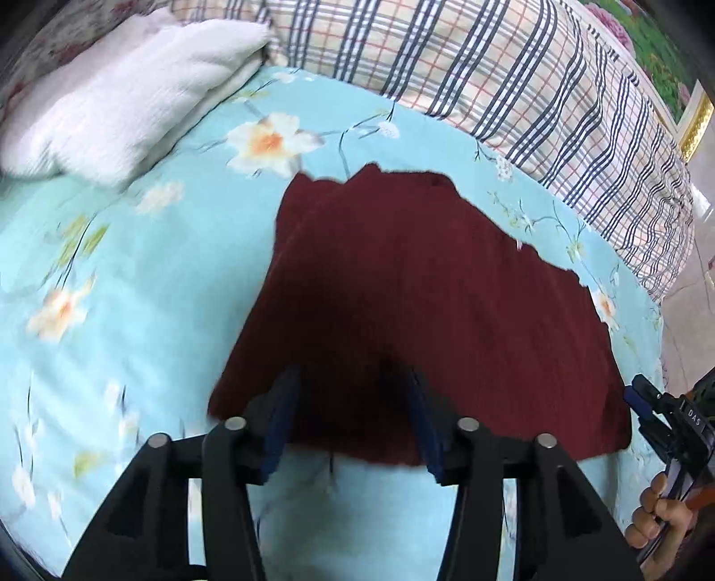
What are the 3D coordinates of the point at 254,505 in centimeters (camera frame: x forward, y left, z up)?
(11.2, 5.2, -11.1)

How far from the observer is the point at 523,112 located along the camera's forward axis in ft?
0.96

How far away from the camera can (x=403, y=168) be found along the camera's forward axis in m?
0.29

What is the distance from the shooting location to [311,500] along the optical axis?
0.12m

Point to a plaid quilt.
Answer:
(514, 80)

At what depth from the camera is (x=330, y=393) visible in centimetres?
14.2

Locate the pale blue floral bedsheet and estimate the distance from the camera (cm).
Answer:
[135, 269], 14.4 cm

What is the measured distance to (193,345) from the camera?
0.14m

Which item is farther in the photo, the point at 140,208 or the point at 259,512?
the point at 140,208

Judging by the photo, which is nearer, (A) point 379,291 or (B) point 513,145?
(A) point 379,291

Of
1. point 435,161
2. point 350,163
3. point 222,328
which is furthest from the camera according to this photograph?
point 435,161

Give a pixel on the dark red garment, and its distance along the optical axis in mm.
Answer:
(403, 304), 172 mm

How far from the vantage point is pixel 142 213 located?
0.533ft

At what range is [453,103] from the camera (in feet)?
1.05

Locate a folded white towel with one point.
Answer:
[115,103]

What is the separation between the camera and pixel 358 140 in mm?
286

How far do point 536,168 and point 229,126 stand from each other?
47.3 cm

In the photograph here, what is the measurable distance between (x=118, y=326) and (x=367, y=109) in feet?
1.23

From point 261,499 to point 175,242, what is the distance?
17.5 cm

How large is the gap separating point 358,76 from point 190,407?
1.446ft

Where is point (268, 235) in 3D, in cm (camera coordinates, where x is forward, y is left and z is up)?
(19.9, 6.3, 4.9)
